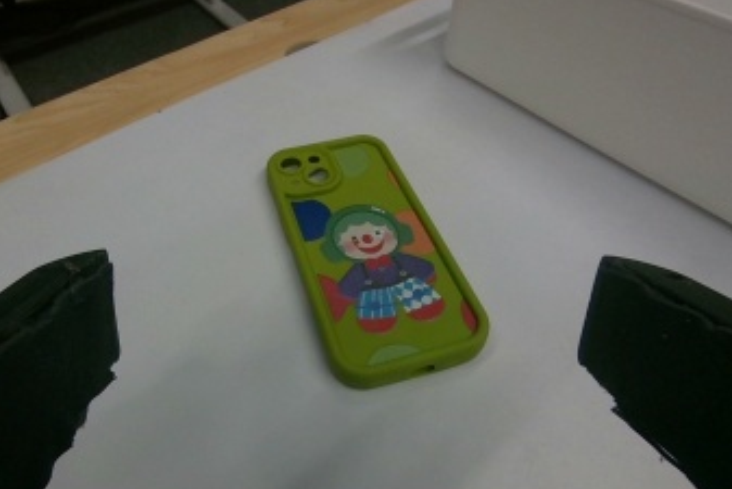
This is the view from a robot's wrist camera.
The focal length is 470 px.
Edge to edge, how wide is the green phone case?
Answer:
7.4 centimeters
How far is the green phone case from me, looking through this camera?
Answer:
About 21.9 centimeters.
